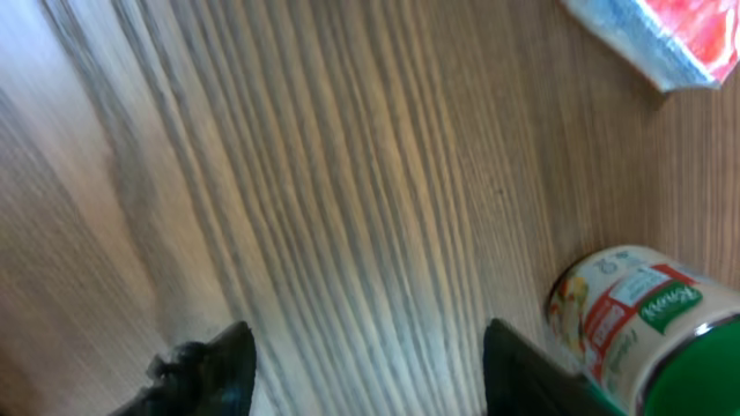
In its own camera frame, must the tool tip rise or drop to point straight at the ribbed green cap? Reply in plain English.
The gripper should go down.
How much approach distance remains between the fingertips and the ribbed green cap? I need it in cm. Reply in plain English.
Around 1.1 cm to go.
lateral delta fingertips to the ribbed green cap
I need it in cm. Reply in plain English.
10.5 cm right to line up with the ribbed green cap.
